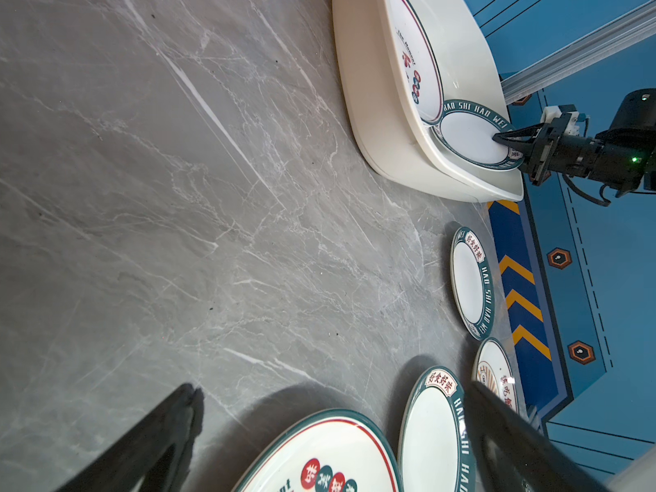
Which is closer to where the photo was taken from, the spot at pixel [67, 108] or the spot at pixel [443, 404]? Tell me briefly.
Pretty sure it's the spot at pixel [67, 108].
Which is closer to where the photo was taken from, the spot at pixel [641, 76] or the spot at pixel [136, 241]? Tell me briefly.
Pretty sure it's the spot at pixel [136, 241].
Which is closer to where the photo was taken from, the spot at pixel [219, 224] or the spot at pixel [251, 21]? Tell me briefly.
Pretty sure it's the spot at pixel [219, 224].
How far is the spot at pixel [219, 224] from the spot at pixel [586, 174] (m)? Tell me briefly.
Estimated: 0.549 meters.
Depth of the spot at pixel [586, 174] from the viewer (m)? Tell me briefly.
Estimated at 0.429 meters.
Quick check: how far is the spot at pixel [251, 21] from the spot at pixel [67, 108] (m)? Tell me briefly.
Roughly 0.174 meters.
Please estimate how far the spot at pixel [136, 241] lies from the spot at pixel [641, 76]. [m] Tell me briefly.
Best guess: 0.900 meters.
